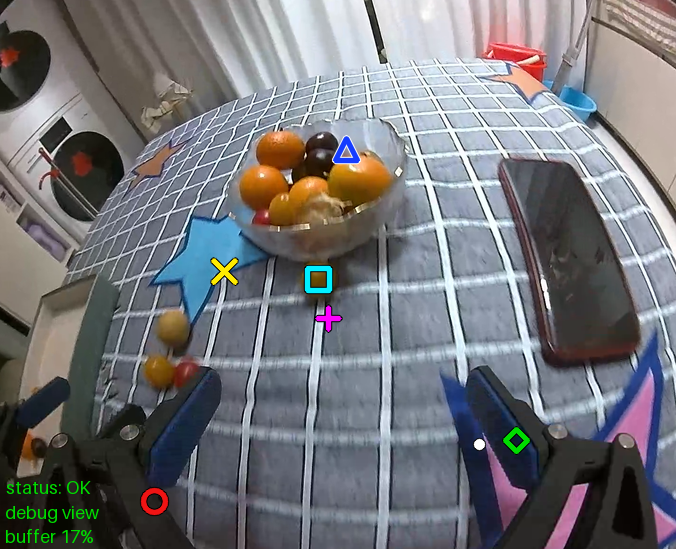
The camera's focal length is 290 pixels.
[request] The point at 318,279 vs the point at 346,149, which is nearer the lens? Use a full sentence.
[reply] Comparing how far the point at 318,279 and the point at 346,149 are from the camera, the nearer is the point at 318,279.
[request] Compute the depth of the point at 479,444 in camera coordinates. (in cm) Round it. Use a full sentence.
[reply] The distance between the lens and the point at 479,444 is 11 centimeters.
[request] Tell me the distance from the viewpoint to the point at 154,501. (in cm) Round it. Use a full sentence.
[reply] The distance between the camera and the point at 154,501 comes out to 4 centimeters.
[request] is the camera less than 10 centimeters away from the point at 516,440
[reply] yep
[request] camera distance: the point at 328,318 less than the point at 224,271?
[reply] yep
